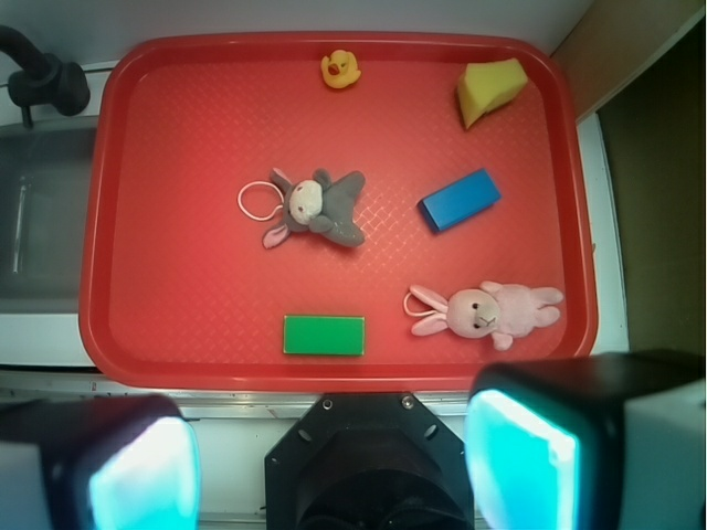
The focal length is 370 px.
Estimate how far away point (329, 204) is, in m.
0.273
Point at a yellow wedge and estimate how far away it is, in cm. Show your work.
Position in the image: (492, 91)
Edge pixels: (458, 102), (519, 63)
Apparent size = √((519 - 458)² + (102 - 63)²) = 72 px
Physical size ≈ 6.1 cm
Depth = focal length · physical size / apparent size = 370 · 6.1 / 72 = 31.3 cm
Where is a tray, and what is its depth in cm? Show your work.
Position in the image: (221, 331)
Edge pixels: (88, 212), (586, 212)
Apparent size = 586 - 88 = 498 px
Physical size ≈ 40.2 cm
Depth = focal length · physical size / apparent size = 370 · 40.2 / 498 = 29.9 cm
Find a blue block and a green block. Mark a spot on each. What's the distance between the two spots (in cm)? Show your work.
Blue block: at (460, 200), depth ≈ 28.7 cm
Green block: at (323, 334), depth ≈ 27.7 cm
Gap across the image ≈ 15.0 cm
Depth gap = 28.7 - 27.7 = 1.0 cm
Distance = √(gap across the image² + depth gap²) = √(15.0² + 1.0²) = 15.0 cm
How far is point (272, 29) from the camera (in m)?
0.300
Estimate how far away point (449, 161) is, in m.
0.307
